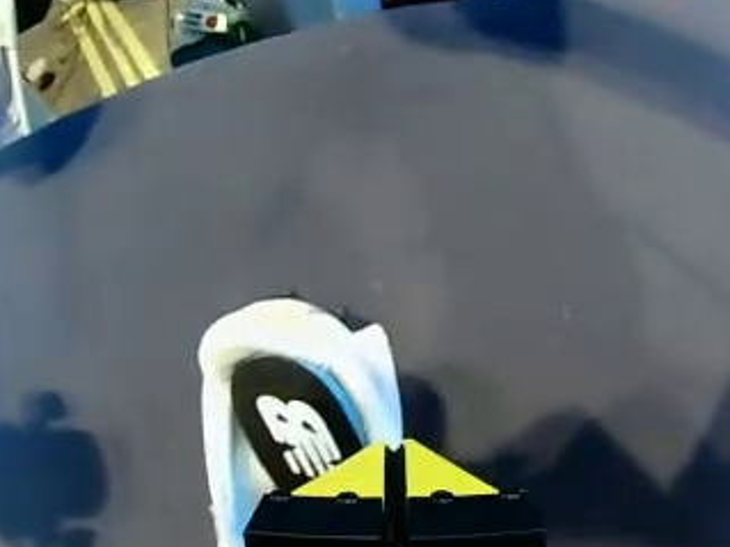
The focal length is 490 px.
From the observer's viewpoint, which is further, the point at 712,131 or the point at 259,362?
the point at 712,131

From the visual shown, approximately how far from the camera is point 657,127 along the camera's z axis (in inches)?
12.12

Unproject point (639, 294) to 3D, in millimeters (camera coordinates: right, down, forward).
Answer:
(176, 14, 276)

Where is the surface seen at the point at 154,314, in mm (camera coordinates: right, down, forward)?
(-150, 30, 321)

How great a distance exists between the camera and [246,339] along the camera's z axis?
0.628 feet

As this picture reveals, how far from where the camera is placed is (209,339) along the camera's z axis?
0.195 metres

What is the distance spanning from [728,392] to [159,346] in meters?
0.388

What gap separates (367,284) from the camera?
0.305 m

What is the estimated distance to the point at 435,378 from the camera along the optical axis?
0.281 meters

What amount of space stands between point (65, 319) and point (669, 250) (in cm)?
45.0

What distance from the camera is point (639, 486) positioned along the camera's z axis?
0.241 m

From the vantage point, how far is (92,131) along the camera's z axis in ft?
1.263

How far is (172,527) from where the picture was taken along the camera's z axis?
0.899 ft

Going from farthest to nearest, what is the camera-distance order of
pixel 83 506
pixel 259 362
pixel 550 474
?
pixel 83 506
pixel 550 474
pixel 259 362

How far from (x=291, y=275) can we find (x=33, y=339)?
0.774 ft

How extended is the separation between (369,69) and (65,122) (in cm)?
30.5

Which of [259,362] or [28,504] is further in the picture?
[28,504]

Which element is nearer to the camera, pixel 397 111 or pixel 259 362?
pixel 259 362

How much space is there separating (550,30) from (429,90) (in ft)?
0.408

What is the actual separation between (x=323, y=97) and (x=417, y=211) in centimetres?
12.2

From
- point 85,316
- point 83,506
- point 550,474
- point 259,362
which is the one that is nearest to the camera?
point 259,362

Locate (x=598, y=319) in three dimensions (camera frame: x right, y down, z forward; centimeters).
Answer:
(14.5, 2.9, 27.6)

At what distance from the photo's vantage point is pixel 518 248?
29.7 cm
